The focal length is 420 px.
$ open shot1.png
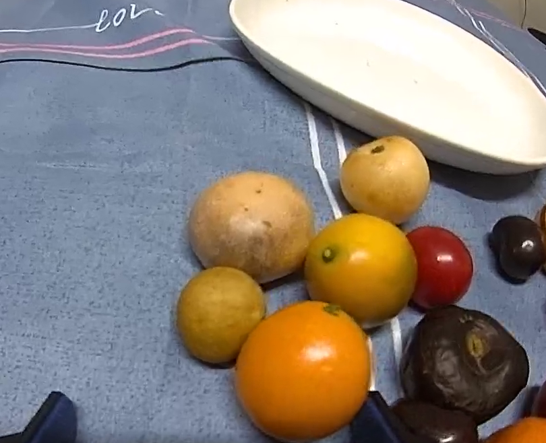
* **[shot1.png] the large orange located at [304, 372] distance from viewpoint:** 9.5 centimeters
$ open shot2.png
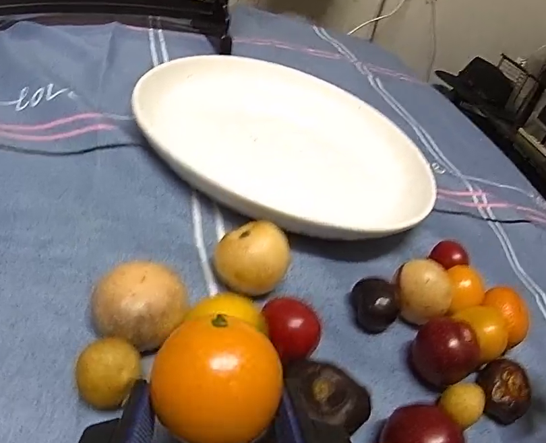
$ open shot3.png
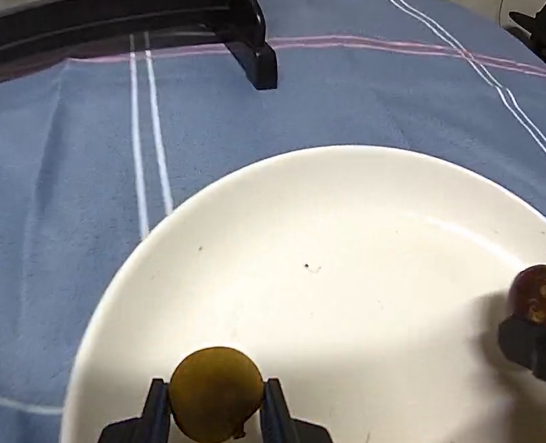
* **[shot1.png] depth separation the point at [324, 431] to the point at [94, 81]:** 12.2 centimeters
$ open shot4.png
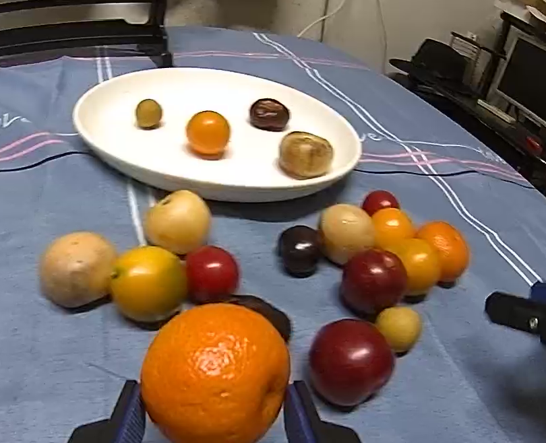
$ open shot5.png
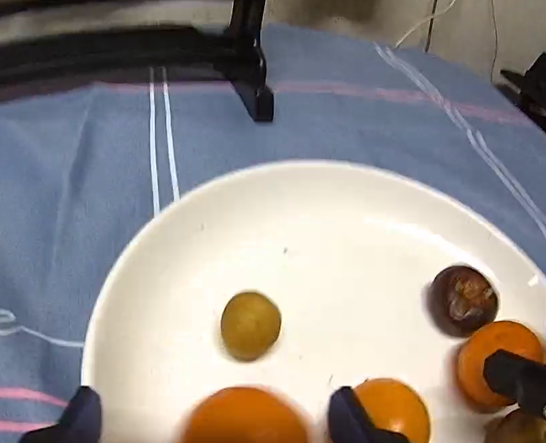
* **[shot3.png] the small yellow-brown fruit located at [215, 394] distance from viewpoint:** 10.6 centimeters
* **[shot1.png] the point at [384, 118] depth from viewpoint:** 18.7 centimeters
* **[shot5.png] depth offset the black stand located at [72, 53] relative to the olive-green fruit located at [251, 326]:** 15.9 centimeters
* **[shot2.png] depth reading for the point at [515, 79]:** 135.4 centimeters
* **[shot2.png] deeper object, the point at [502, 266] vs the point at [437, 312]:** the point at [502, 266]
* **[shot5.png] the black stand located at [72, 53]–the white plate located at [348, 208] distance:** 27.6 centimeters
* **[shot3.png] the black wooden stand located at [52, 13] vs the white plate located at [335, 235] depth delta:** 7.1 centimeters
